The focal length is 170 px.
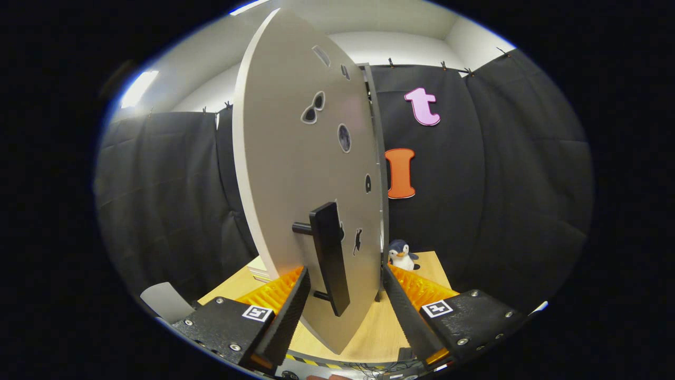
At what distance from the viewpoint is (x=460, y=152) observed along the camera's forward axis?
73.6cm

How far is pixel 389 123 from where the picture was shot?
2.601 feet

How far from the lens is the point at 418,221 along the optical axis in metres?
0.88

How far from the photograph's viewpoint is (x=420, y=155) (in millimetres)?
800

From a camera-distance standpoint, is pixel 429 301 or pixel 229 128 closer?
pixel 429 301

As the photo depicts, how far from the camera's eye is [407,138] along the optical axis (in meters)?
0.79

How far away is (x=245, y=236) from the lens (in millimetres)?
1090

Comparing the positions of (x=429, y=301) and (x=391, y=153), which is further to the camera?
(x=391, y=153)

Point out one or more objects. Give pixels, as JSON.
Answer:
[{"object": "cabinet door", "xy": [295, 174]}]

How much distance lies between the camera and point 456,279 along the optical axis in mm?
903

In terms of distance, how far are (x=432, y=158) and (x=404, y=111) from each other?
320 millimetres

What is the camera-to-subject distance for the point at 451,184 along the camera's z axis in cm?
79.2

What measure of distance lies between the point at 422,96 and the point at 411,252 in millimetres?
1027

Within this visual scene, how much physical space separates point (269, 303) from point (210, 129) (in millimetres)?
1477

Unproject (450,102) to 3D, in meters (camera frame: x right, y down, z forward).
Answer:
(0.590, -0.592, 0.667)

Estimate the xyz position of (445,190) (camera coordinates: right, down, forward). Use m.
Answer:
(0.551, -0.038, 0.807)

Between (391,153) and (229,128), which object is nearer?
(391,153)

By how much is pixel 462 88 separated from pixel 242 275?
5.607 ft
